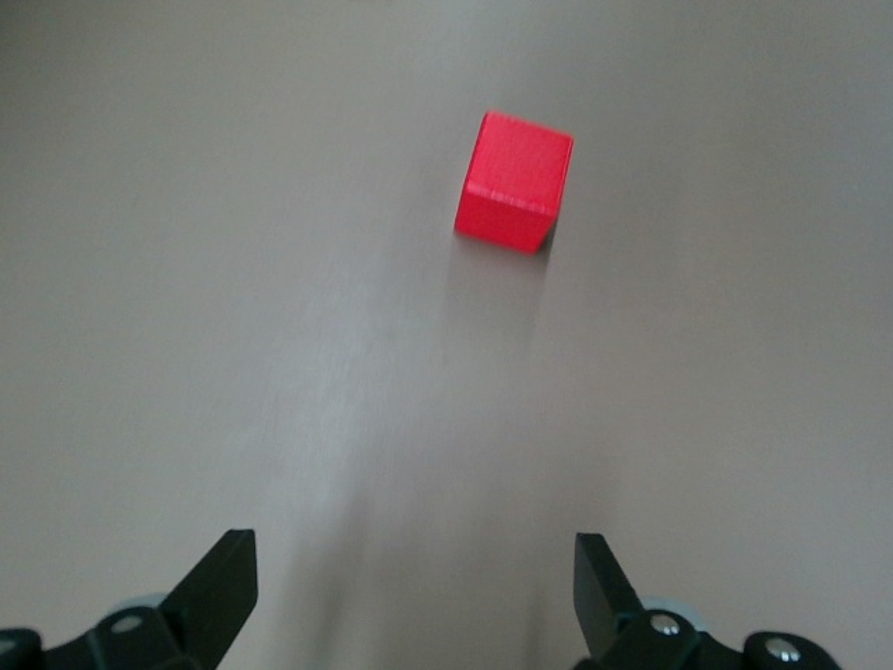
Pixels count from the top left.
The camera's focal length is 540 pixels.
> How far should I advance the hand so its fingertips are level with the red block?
11.7 cm
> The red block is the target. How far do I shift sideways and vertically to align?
right by 4.0 cm and up by 12.1 cm
